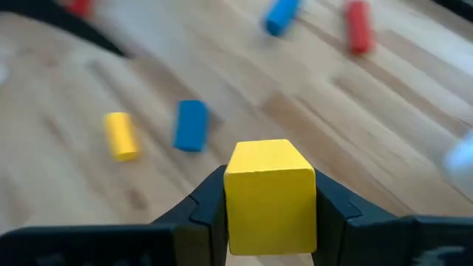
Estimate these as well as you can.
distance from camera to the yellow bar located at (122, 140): 0.306 metres
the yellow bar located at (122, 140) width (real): 0.032 metres
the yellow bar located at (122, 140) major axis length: 0.066 metres
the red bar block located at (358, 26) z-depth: 0.318 metres
